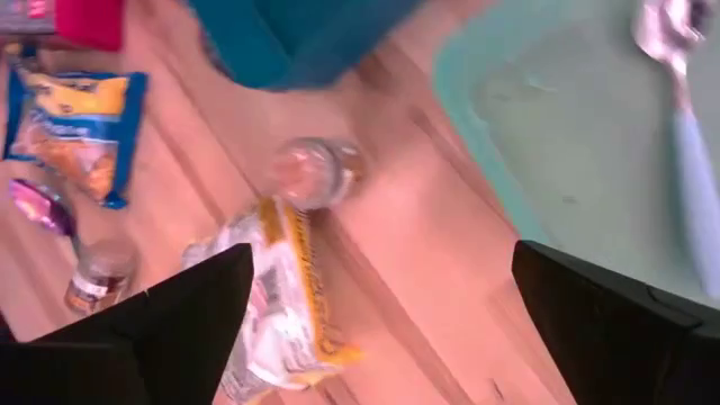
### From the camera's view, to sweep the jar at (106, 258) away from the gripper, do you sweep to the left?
yes

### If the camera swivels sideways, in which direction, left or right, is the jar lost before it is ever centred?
right

